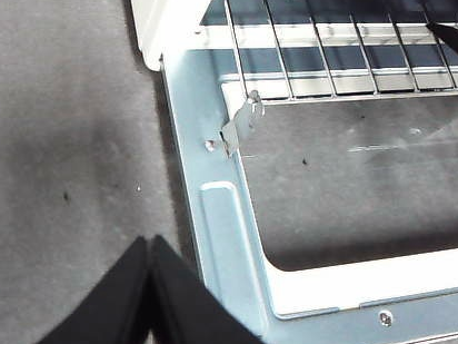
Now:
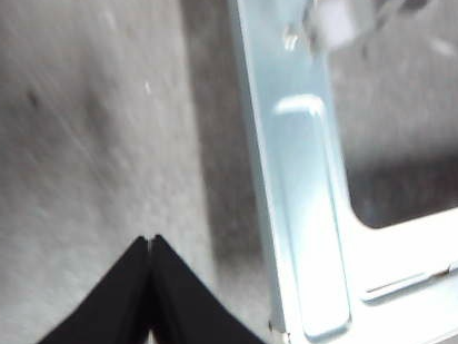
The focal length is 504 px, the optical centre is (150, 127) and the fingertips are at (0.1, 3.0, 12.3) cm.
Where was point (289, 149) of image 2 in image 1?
[212, 212]
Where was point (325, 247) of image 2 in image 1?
[243, 278]
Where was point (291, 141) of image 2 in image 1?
[214, 207]
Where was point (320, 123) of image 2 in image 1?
[235, 196]
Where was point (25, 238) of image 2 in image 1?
[58, 283]
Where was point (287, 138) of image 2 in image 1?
[211, 205]
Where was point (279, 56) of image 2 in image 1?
[204, 157]
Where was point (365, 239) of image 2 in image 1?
[278, 277]
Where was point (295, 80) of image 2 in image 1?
[215, 171]
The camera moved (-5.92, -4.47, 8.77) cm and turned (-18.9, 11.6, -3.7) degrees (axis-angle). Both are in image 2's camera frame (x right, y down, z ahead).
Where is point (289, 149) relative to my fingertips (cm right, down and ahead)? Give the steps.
In image 1: (212, 212)
Lens distortion: small
With the camera's turn undone = (212, 212) rotated by (18.9, -11.6, 3.7) degrees = (109, 44)
Parallax in x = 109 - 289 = -180 px
Pixels from centre = 109 - 150 = -41 px
Depth = (focal length × move right - pixels from centre × move ahead) / parallax = (504 × (-5.92) - (-41) × 8.77) / (-180) = (-2983.68 - (-359.57)) / (-180) = -2624.11 / (-180) = 14.6 cm
Right of the camera = (x - centre x) × depth / focal length = (289 - 150) × 14.6 / 504 = 4.0 cm
Down from the camera = (y - centre y) × depth / focal length = (149 - 127) × 14.6 / 504 = 0.6 cm
Offset = (right, down, depth) - fingertips = (4.0, 0.6, 14.6) - (0.1, 3.0, 12.3) = (3.9, -2.4, 2.3) cm
Would the fingertips close on that exact spot? no
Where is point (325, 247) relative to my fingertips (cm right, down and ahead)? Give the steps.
In image 1: (243, 278)
Lens distortion: small
With the camera's turn undone = (243, 278) rotated by (18.9, -11.6, 3.7) degrees = (133, 108)
Parallax in x = 133 - 325 = -192 px
Pixels from centre = 133 - 150 = -17 px
Depth = (focal length × move right - pixels from centre × move ahead) / parallax = (504 × (-5.92) - (-17) × 8.77) / (-192) = (-2983.68 - (-149.09)) / (-192) = -2834.59 / (-192) = 14.8 cm
Right of the camera = (x - centre x) × depth / focal length = (325 - 150) × 14.8 / 504 = 5.1 cm
Down from the camera = (y - centre y) × depth / focal length = (247 - 127) × 14.8 / 504 = 3.5 cm
Offset = (right, down, depth) - fingertips = (5.1, 3.5, 14.8) - (0.1, 3.0, 12.3) = (5.0, 0.5, 2.5) cm
Would the fingertips close on that exact spot? no
